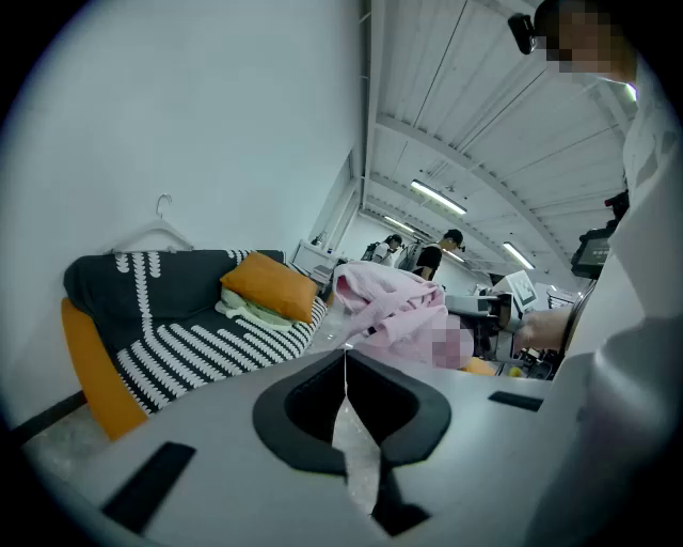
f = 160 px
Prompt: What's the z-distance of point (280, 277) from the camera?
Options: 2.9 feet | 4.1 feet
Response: 2.9 feet

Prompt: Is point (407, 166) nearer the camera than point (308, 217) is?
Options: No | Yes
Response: No

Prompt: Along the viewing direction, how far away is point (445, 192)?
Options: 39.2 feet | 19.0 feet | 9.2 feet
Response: 9.2 feet

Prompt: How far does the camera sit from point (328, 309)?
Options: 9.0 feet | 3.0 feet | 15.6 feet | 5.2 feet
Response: 5.2 feet

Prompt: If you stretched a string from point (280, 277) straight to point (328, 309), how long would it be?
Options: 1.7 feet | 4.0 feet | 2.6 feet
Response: 2.6 feet

